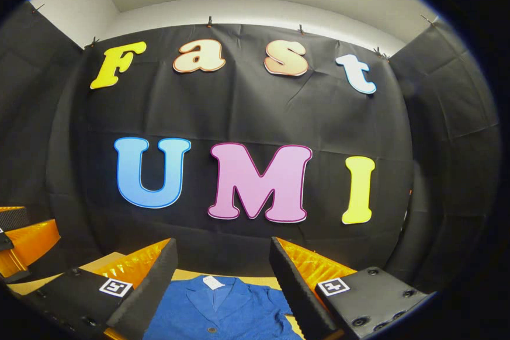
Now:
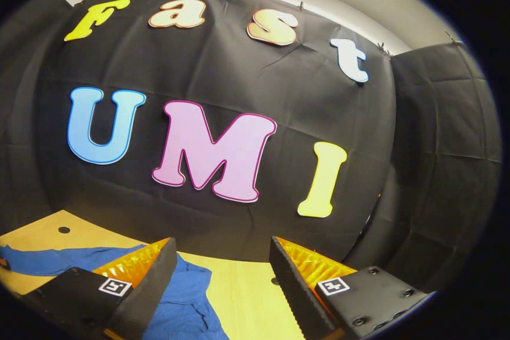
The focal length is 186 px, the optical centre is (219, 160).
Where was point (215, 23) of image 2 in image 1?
[235, 63]
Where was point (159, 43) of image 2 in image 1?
[190, 89]
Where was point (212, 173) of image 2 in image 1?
[263, 202]
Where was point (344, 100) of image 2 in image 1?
[362, 115]
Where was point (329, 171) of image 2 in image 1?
[363, 180]
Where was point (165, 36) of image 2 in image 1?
[193, 81]
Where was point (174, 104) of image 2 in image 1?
[219, 147]
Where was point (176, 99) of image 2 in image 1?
[220, 142]
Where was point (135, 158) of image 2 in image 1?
[187, 198]
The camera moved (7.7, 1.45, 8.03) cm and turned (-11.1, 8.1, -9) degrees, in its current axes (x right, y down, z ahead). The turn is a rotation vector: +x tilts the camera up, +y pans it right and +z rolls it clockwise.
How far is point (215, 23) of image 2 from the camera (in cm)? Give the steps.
Match in image 1: (235, 63)
Lens distortion: too large to triangulate
Depth ≈ 56.1 cm
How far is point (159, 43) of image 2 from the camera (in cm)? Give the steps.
Match in image 1: (190, 89)
Lens distortion: too large to triangulate
Depth ≈ 56.6 cm
